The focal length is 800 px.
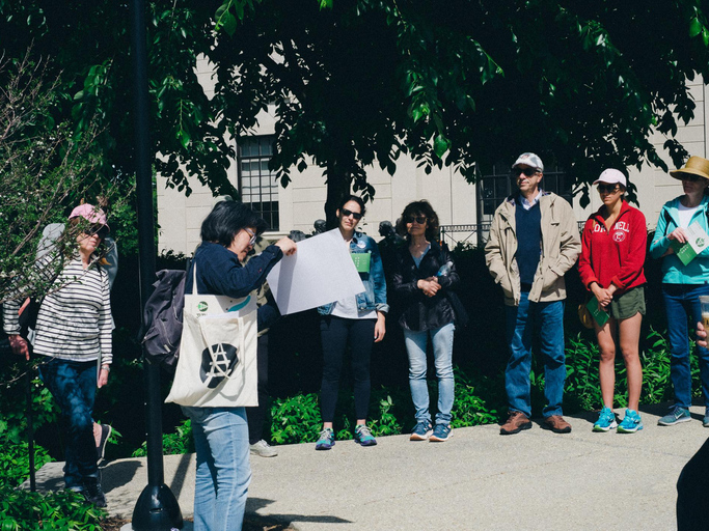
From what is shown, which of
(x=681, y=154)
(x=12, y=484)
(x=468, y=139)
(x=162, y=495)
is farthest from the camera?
(x=681, y=154)

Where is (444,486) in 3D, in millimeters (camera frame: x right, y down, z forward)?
(590, 1447, 5226)

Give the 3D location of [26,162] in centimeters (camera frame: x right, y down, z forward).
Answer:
(-183, -58, 446)

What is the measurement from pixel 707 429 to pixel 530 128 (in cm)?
311

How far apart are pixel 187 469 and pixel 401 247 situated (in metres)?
2.48

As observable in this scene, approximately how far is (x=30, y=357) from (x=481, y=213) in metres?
14.1

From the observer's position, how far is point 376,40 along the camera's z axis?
285 inches

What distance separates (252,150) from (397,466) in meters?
15.6

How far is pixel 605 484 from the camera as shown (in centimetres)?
516

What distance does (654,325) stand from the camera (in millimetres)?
8178

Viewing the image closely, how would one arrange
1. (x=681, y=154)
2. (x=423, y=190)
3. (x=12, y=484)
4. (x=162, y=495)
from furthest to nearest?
(x=423, y=190) → (x=681, y=154) → (x=12, y=484) → (x=162, y=495)

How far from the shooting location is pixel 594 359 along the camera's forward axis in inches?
302

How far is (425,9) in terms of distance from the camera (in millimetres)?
6574

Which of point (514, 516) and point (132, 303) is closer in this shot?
point (514, 516)

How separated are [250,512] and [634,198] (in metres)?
7.02

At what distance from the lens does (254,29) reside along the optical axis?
25.8ft

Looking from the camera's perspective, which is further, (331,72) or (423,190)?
(423,190)

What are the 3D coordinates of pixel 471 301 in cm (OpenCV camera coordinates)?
(116, 35, 790)

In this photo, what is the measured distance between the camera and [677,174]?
21.0 feet

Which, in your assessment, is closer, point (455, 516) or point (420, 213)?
point (455, 516)

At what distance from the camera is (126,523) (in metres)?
4.74

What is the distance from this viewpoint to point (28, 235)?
12.7 feet

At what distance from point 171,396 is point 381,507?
1756mm
